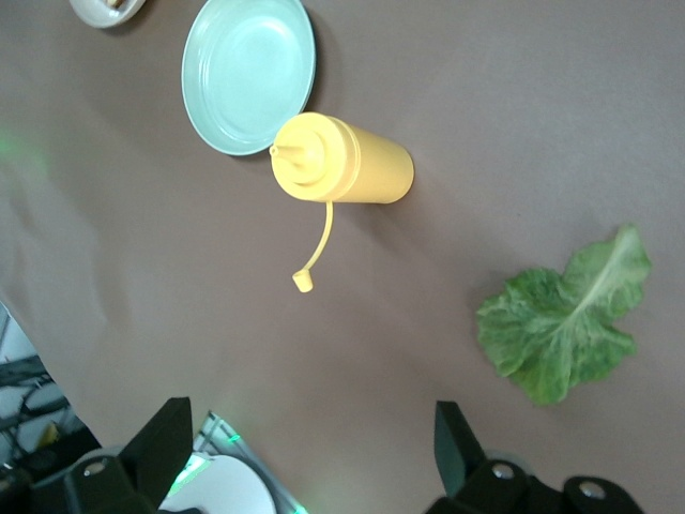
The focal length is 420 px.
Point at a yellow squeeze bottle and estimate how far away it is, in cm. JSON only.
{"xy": [329, 161], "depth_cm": 28.6}
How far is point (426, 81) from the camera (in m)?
0.411
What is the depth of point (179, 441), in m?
0.139
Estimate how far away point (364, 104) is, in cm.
44.4
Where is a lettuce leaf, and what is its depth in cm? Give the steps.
Position in the image: (548, 336)
Edges: (492, 362), (642, 282)
Size in pixels = sqrt((642 - 492)^2 + (362 - 282)^2) = 170 px
Actual size: about 14.4 cm
Depth = focal length * actual size / size in pixels = 420 * 14.4 / 170 = 35.6 cm
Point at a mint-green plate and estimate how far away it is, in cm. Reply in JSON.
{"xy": [248, 69], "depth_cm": 50.2}
